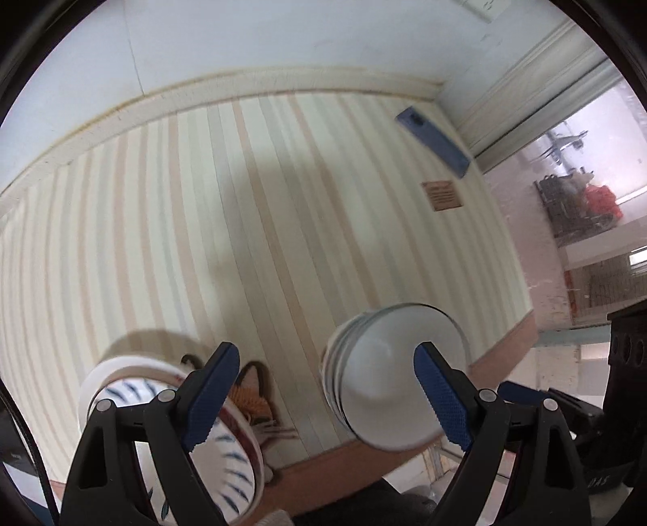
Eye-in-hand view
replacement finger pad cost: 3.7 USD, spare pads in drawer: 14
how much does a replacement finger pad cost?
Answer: A replacement finger pad costs 3.7 USD.
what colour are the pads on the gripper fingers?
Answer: The gripper pads are dark blue.
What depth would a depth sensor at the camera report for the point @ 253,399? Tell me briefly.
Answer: 21.8 centimeters or so.
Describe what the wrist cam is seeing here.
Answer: A wide-angle view looks down on a table with a striped covering, with black gripper fingers with blue pads at the bottom. A stack of plain white dishes sits near the table edge, and dishes with blue marks are at lower left. A flat blue object and a small brown square lie toward the far right of the table, and a doorway opens onto another area.
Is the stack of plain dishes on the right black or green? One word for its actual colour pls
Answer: White
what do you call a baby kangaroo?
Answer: A joey
